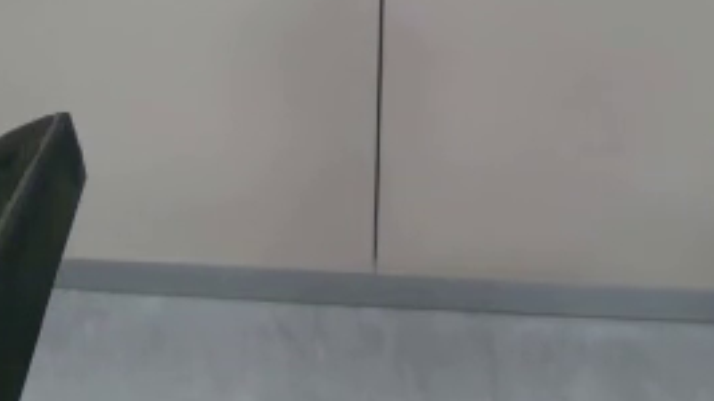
How far is the spot at <343, 316> from me, looking through this camera? No need to be exact.
Answer: About 0.96m
The spot at <255, 180> and the spot at <105, 372>: how much farther off is the second one? No need to be exact.
Answer: About 0.15m
Please tell me the depth of the spot at <14, 44> as seen from the camera. No need to be exact.
Answer: About 0.67m
depth of the spot at <463, 220>
No need to be exact.
Answer: About 0.80m
Give the 3D distance separating the spot at <255, 180> and the spot at <343, 316>. No need to be exact.
Answer: About 0.25m
